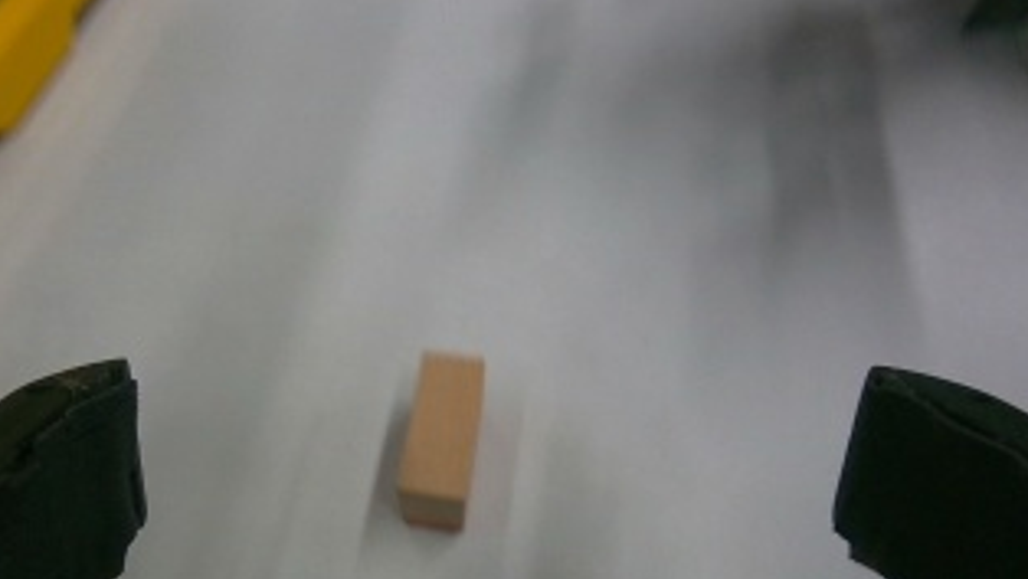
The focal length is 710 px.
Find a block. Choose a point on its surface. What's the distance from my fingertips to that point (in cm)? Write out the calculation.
Where the fingertips would meet: pixel (482, 410), depth ≈ 11.4 cm
Block: pixel (443, 443), depth ≈ 15.6 cm
Ahead = object depth - fingertip depth = 15.6 - 11.4 = 4.2 cm
Right of the fingertips ≈ -0.5 cm
Down from the fingertips ≈ 1.0 cm
Distance = sqrt(ahead^2 + right^2 + down^2) = sqrt(4.2^2 + (-0.5)^2 + 1.0^2) = 4.3 cm
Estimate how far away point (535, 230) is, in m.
0.221
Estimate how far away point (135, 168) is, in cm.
23.7
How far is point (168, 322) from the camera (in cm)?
20.4
